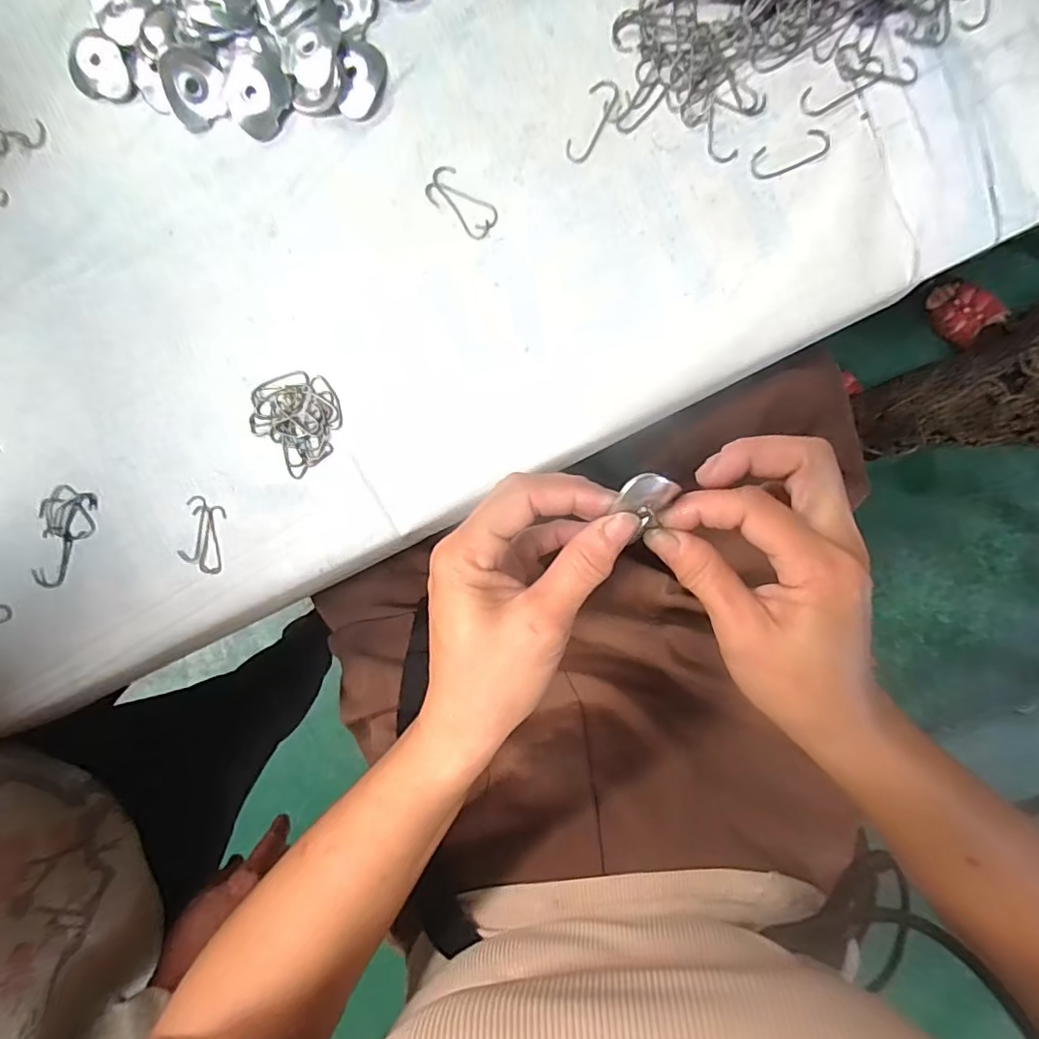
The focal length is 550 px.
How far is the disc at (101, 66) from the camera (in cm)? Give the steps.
Opposite edges: (98, 29), (98, 100)
Real span ≈ 4.0 cm
Span in pixels = 100 − 29 = 71 px
Distance = focal length × real span / span in pixels = 550 × 4.0 / 71 = 31.0 cm
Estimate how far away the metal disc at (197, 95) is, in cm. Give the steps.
Opposite edges: (192, 48), (192, 133)
Real span ≈ 4.7 cm
Span in pixels = 133 − 48 = 85 px
Distance = focal length × real span / span in pixels = 550 × 4.7 / 85 = 30.4 cm
